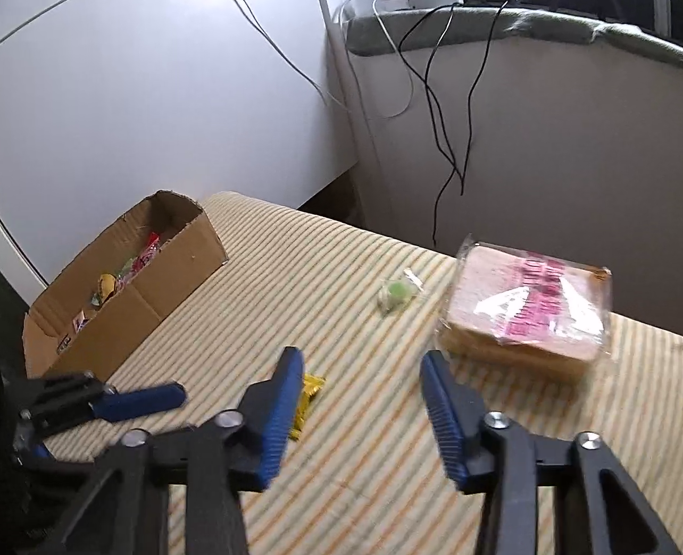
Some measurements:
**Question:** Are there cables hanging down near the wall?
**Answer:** Yes, several are.

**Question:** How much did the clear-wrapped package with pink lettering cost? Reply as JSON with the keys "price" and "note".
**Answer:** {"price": null, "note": "The photo doesn't show what it cost, so I can't tell."}

**Question:** Estimate the distance from the camera to the cardboard box at 165,290.
**Answer:** 28 cm

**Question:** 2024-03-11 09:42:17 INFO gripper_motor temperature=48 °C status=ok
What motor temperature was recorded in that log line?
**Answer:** The log line recorded a gripper motor temperature of 48 °C.

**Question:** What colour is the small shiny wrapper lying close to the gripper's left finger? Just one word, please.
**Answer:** Yellow

**Question:** Does the point at 339,325 lie farther from the camera than the back wall at 446,96?
**Answer:** Nope

**Question:** What distance is the small green candy at 397,294 from the camera at?
**Answer:** 24 cm

